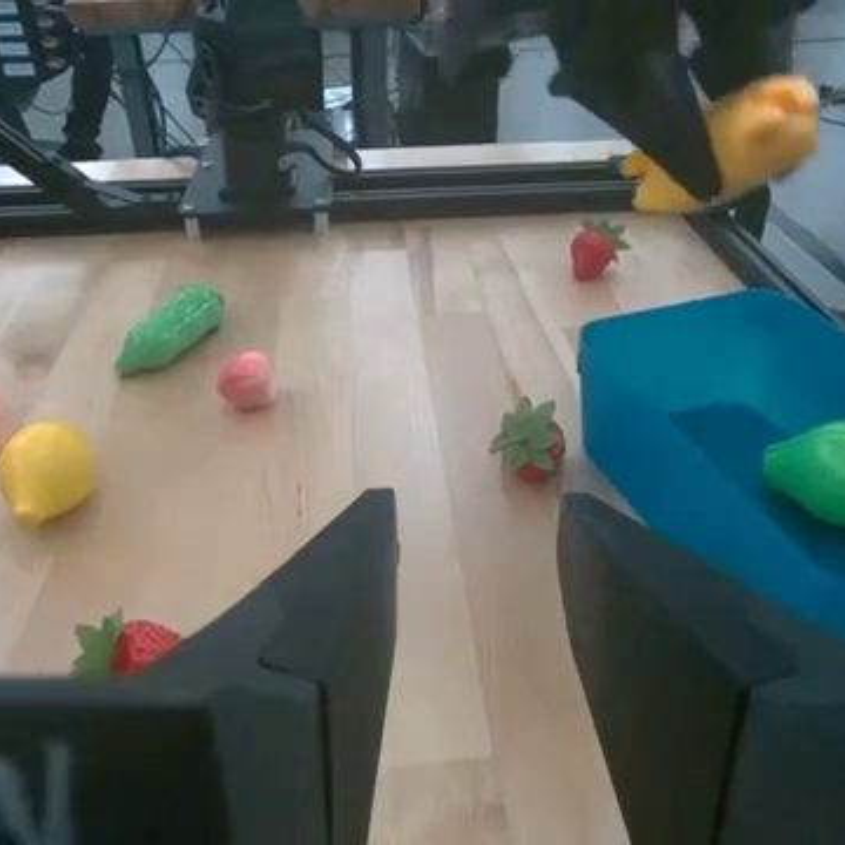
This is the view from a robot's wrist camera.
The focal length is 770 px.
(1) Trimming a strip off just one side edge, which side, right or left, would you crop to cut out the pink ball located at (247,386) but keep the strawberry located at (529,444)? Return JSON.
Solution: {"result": "left"}
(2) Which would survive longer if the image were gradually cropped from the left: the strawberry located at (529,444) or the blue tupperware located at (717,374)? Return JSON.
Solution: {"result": "the blue tupperware"}
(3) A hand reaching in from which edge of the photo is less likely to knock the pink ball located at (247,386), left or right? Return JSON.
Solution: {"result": "right"}
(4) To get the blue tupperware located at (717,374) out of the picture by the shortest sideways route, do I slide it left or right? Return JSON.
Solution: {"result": "right"}
